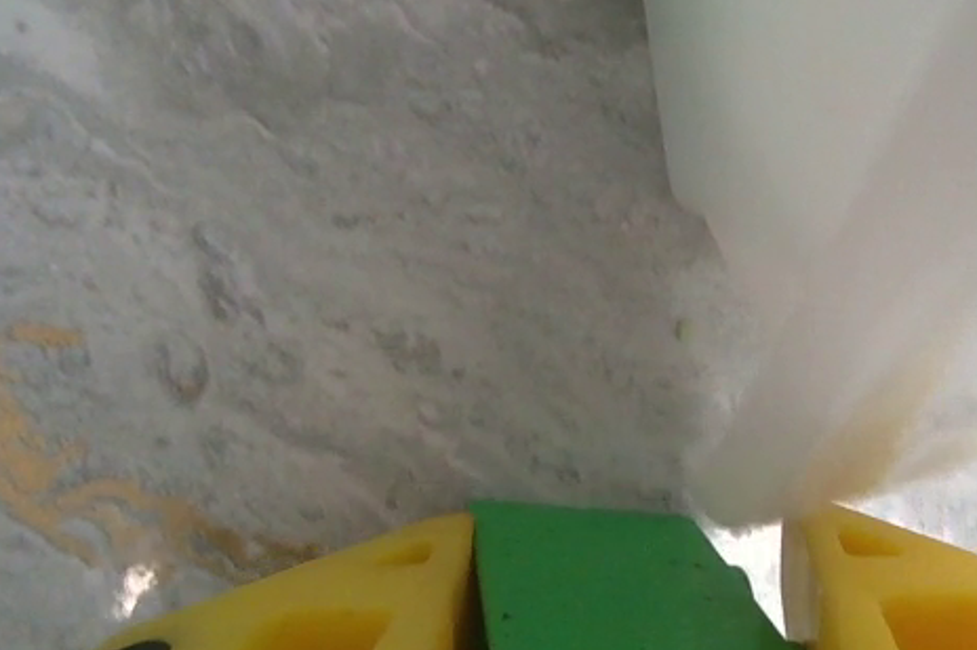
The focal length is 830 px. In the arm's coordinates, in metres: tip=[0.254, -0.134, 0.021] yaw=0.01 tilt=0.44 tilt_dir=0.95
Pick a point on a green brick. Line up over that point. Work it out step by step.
Green brick: at (626, 638)
Going straight down, the gripper lands at: (625, 559)
Gap right in the image ≈ -0.005 m
Gap up in the image ≈ 0.002 m
Image right, in the arm's axes = (cos(yaw), sin(yaw)) = (cos(0.01), sin(0.01)) = (1.000, 0.010)
Image up, in the arm's axes = (-sin(yaw), cos(yaw)) = (-0.010, 1.000)
Move = gap right × image right + gap up × image up = -0.005 × (1.000, 0.010) + 0.002 × (-0.010, 1.000) = (-0.005, 0.002) m
New position = tip + move = (0.254, -0.134) + (-0.005, 0.002) = (0.249, -0.132) m
Length of the move = √((-0.005)² + 0.002²) = 0.005 m
Lined up already (within 0.02 m)? 0.005 < 0.02, so yes
